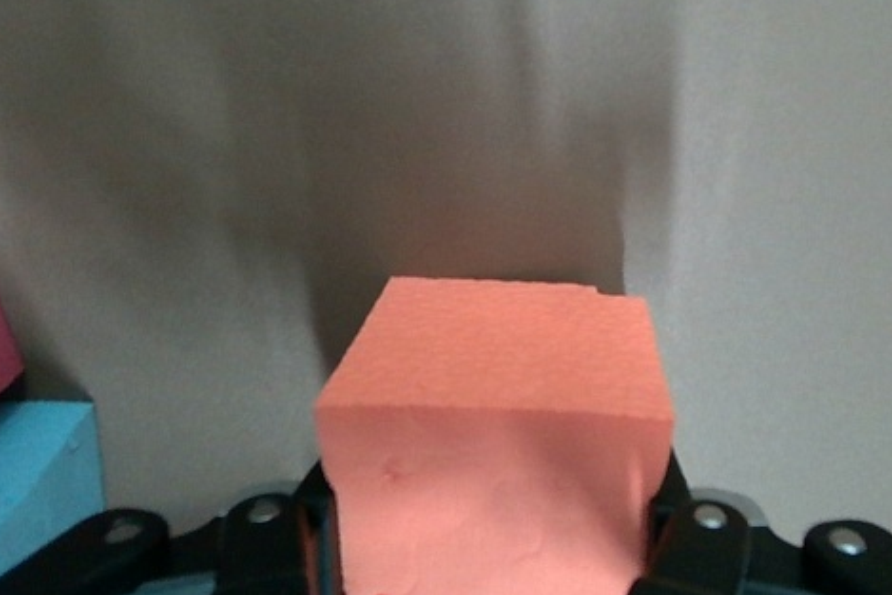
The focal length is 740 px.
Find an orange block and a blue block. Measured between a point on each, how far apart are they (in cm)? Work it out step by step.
Orange block: pixel (495, 419), depth ~ 11.6 cm
Blue block: pixel (21, 476), depth ~ 15.1 cm
Gap in the image plane ~ 10.3 cm
Depth gap = 15.1 - 11.6 = 3.5 cm
Total distance = sqrt(gap in the image plane**2 + depth gap**2) = sqrt(10.3**2 + 3.5**2) = 10.9 cm
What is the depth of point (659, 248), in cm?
17.8
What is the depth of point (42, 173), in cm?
15.4
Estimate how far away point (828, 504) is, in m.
0.212
